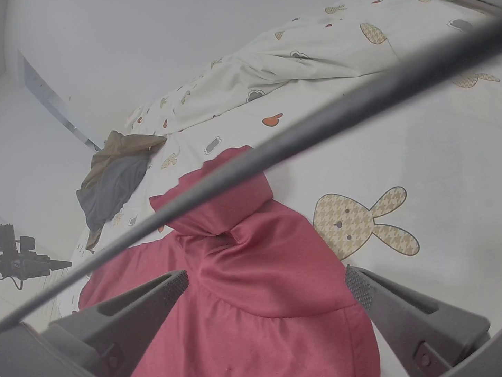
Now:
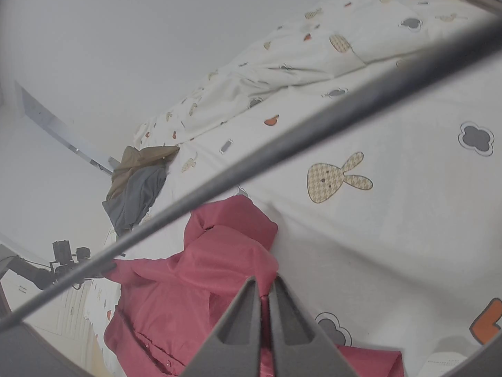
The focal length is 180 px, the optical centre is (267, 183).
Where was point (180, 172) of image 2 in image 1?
[159, 168]
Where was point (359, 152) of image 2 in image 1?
[399, 186]
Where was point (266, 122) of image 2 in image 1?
[265, 120]
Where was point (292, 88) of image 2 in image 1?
[304, 82]
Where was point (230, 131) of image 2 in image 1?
[220, 126]
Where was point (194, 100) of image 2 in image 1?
[189, 87]
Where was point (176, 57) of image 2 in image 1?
[179, 40]
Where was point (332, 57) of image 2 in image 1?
[361, 49]
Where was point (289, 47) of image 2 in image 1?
[305, 34]
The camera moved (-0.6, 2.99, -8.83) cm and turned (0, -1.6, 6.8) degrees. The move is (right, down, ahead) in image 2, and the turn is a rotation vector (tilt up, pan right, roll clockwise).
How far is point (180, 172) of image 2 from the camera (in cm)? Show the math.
Match in image 1: (159, 168)
Lens distortion: too large to triangulate
Depth ≈ 55.7 cm
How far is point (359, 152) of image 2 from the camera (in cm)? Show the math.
Match in image 1: (399, 186)
Lens distortion: too large to triangulate
Depth ≈ 21.2 cm
